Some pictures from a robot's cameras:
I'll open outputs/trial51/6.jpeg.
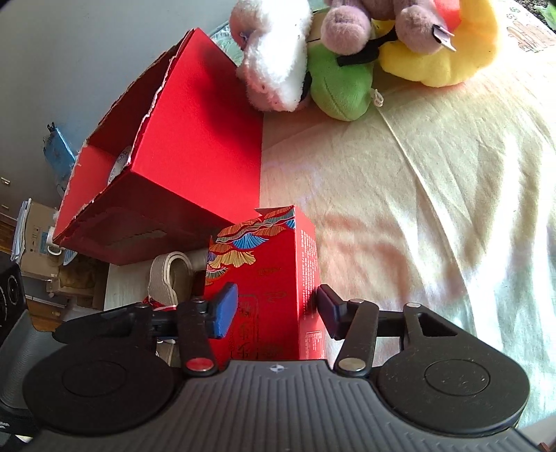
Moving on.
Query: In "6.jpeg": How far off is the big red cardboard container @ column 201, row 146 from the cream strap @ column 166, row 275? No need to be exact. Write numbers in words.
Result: one hundred thirty millimetres
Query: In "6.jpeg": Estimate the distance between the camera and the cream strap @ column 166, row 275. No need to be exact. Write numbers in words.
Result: two hundred thirty-six millimetres
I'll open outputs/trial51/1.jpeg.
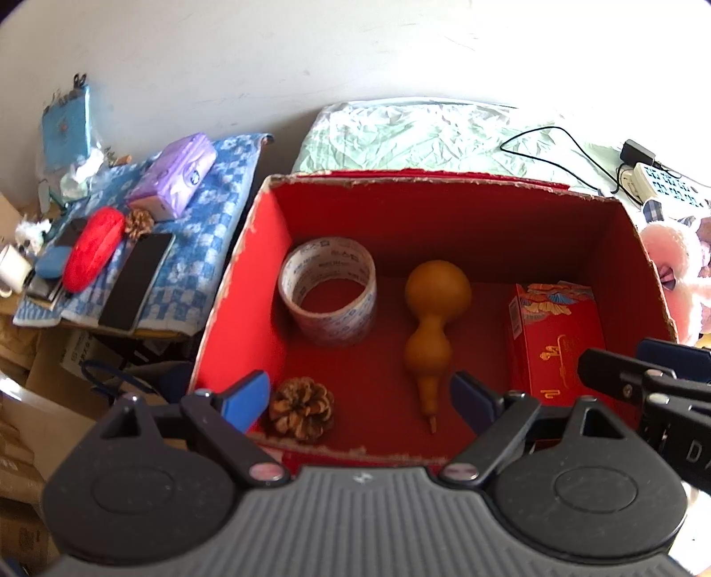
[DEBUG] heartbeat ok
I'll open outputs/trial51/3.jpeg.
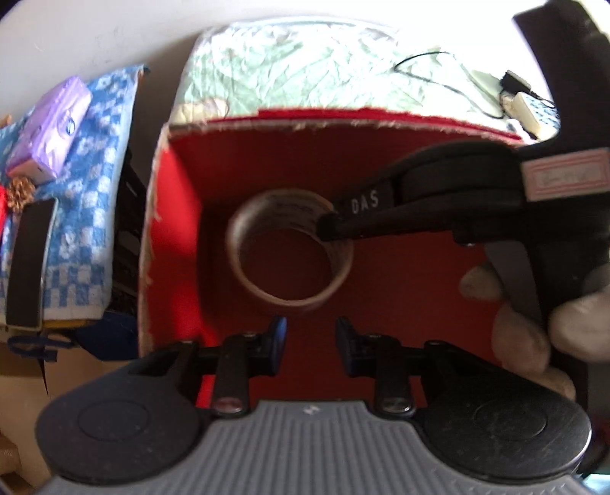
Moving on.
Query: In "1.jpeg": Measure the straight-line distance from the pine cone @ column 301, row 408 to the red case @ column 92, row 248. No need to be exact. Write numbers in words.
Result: four hundred twenty-seven millimetres
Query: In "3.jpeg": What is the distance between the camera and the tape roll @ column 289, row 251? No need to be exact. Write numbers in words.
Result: two hundred thirty-eight millimetres
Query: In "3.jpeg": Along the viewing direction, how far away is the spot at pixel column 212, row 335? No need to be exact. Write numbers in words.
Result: one hundred ninety-four millimetres
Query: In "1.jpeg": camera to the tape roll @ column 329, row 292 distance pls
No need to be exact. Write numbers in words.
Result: three hundred thirty-five millimetres
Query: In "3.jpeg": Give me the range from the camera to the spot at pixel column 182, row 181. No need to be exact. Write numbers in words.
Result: one hundred forty-eight millimetres
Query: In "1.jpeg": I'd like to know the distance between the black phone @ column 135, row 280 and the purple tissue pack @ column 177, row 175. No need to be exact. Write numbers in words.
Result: one hundred seventy-eight millimetres
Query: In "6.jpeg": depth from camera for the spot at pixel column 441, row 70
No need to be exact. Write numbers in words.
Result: one hundred forty-nine millimetres
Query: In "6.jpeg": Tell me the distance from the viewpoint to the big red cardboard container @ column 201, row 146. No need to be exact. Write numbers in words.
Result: one hundred ninety-two millimetres
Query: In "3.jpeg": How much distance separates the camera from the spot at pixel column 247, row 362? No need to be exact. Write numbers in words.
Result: eighty-one millimetres
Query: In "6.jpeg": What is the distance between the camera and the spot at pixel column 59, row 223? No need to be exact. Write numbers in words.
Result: two hundred ninety-two millimetres
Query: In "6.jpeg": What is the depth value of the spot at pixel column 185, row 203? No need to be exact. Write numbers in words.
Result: one hundred seventy-seven millimetres
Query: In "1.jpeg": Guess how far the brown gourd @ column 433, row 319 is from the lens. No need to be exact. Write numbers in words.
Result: two hundred seventy-two millimetres
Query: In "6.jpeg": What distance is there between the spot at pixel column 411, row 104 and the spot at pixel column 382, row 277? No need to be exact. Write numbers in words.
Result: one hundred fifty-four millimetres
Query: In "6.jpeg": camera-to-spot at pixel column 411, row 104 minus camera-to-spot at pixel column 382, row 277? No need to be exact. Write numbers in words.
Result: twenty-seven millimetres
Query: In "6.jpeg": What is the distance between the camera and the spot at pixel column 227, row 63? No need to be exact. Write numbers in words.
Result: two hundred forty-six millimetres
